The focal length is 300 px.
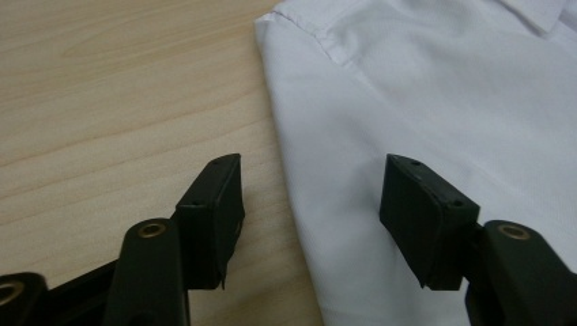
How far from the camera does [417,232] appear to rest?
7.4 centimetres

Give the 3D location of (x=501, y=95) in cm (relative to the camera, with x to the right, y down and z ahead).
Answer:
(9.6, -3.0, 13.2)

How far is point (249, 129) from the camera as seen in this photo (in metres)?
0.123

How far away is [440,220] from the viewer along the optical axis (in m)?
0.066

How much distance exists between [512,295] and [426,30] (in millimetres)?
137

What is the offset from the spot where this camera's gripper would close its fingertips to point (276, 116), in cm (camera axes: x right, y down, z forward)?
(-1.4, -2.7, 0.9)

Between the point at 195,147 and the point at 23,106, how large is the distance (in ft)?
0.259

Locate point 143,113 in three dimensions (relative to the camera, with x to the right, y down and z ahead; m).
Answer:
(-0.062, -0.021, 0.126)

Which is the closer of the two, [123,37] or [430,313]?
[430,313]

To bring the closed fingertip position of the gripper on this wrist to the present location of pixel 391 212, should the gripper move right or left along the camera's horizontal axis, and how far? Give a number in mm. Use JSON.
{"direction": "right", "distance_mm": 21}

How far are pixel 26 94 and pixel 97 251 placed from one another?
0.083m

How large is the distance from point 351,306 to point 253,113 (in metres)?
0.082

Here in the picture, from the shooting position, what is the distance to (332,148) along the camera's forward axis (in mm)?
106

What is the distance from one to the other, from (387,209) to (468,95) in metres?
0.080

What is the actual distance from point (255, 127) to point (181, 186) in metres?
0.038

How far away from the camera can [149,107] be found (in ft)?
0.416

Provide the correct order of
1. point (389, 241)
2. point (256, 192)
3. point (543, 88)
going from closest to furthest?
point (389, 241) → point (256, 192) → point (543, 88)

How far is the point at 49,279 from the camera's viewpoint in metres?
0.099

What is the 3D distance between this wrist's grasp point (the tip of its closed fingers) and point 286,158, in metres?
0.014

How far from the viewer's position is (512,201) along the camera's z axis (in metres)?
0.112

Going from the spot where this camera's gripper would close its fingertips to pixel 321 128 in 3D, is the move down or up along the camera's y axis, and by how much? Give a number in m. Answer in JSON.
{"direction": "up", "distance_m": 0.021}

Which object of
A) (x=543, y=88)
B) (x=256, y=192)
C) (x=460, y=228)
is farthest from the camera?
(x=543, y=88)

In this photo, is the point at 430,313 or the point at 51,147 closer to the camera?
the point at 430,313

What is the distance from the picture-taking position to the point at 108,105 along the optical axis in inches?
5.01

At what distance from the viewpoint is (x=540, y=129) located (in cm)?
12.5

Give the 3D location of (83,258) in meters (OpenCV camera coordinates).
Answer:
(-0.071, 0.033, 0.102)

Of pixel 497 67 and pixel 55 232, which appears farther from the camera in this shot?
pixel 497 67
